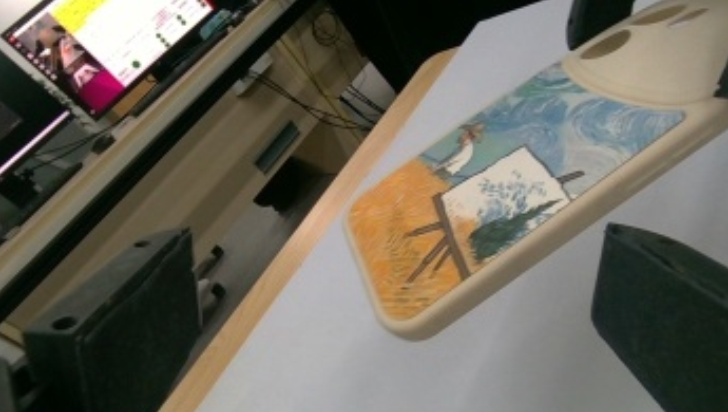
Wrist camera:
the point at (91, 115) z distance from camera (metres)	1.550
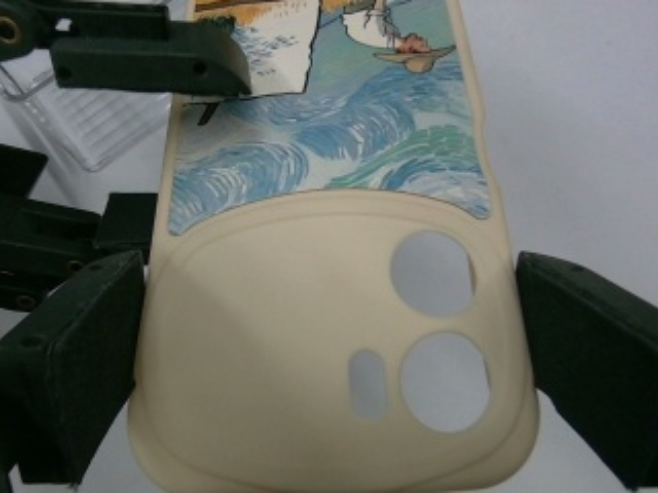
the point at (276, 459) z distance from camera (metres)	0.074
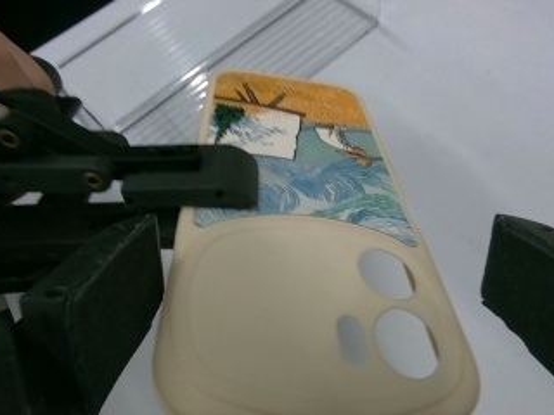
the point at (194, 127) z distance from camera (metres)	0.321
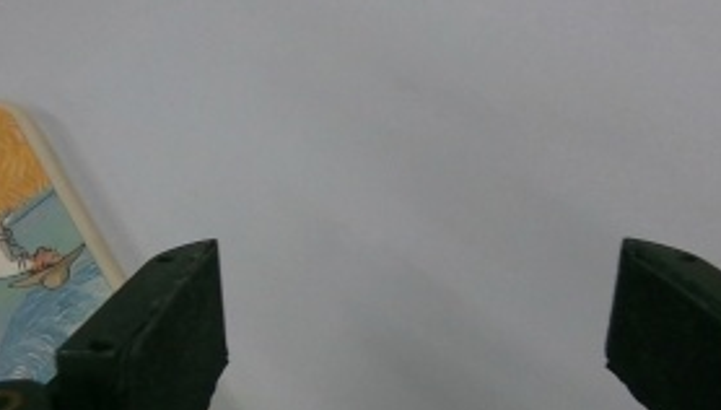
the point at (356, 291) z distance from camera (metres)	0.167
